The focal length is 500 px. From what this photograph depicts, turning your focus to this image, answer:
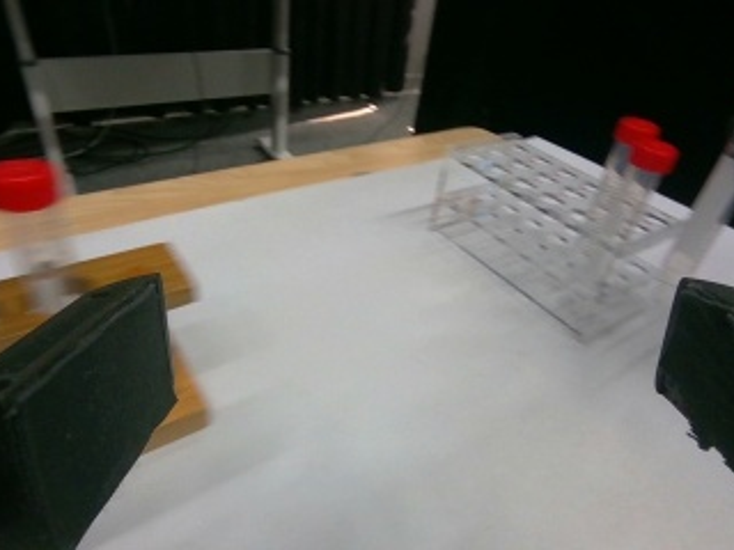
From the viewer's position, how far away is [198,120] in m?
2.11

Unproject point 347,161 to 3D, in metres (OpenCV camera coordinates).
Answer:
(-0.022, -0.126, 0.552)

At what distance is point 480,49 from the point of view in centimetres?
138.7

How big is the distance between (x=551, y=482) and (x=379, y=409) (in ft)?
0.30

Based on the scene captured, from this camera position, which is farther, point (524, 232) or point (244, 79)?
point (244, 79)

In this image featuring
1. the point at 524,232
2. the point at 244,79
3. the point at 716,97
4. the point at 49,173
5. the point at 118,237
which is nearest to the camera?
the point at 49,173

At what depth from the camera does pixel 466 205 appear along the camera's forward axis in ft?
1.32

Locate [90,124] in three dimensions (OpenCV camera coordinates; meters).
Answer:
(-1.069, -0.581, 1.916)

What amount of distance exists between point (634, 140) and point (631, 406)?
0.15 m

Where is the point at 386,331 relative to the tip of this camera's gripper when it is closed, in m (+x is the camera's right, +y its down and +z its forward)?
(0.002, 0.027, 0.197)

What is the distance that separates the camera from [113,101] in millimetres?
1541

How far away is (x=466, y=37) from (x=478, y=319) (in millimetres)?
1272

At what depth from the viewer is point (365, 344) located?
0.978ft

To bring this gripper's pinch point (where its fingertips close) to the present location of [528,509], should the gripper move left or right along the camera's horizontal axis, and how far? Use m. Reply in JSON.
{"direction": "right", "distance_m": 0.064}

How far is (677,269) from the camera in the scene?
26.0 centimetres

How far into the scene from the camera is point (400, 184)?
18.84 inches

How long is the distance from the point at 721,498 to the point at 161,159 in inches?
73.96

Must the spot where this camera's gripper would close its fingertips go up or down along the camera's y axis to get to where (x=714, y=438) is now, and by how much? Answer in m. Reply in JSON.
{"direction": "down", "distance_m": 0.018}

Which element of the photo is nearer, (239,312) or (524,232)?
(239,312)

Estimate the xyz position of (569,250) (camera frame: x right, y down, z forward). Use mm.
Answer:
(146, -17, 359)

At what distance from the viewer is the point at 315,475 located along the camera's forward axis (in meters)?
0.23

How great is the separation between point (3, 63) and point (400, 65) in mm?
1701

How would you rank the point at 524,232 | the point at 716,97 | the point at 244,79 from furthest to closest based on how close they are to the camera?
1. the point at 244,79
2. the point at 716,97
3. the point at 524,232

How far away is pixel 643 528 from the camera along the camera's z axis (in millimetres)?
224

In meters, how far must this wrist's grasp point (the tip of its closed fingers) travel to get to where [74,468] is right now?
0.07

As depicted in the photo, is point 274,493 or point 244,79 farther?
point 244,79

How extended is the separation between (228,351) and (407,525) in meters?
0.13
